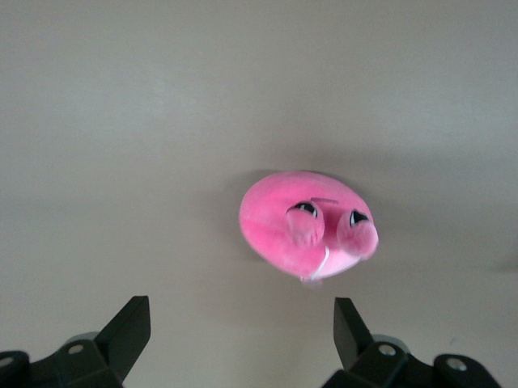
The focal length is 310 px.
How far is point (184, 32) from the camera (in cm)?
45.6
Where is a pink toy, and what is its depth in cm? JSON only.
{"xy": [303, 220], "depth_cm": 33.5}
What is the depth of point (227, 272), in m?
0.540
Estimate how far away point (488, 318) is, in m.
0.567
